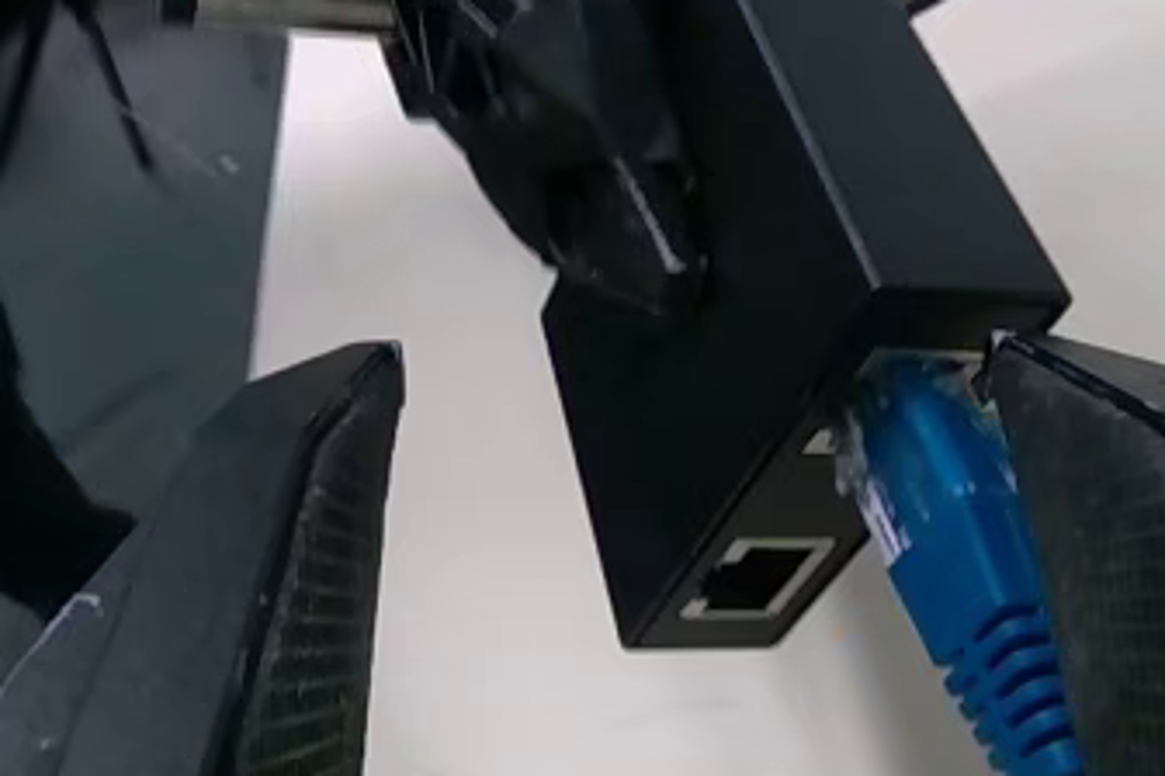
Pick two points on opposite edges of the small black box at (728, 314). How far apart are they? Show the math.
Actual size ≈ 5.5 cm
Opposite edges: (584, 482), (938, 73)
Apparent size = sqrt((938 - 584)^2 + (482 - 73)^2) = 541 px
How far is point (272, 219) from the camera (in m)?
0.365
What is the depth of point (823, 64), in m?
0.121
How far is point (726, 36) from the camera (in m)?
0.125
